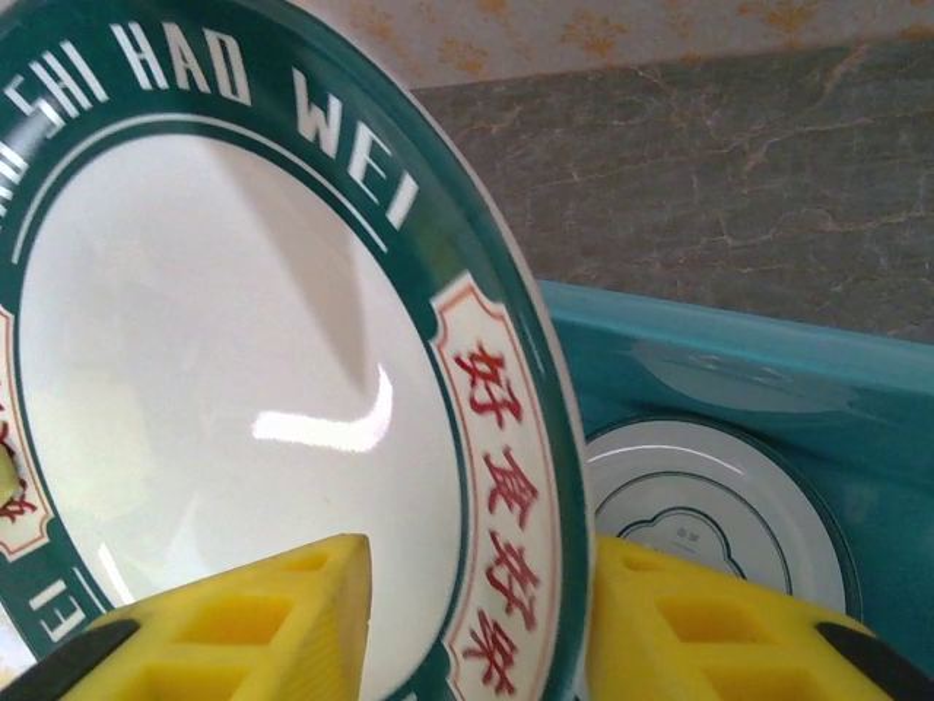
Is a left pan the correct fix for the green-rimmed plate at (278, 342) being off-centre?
yes
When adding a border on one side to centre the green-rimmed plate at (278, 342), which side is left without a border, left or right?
right
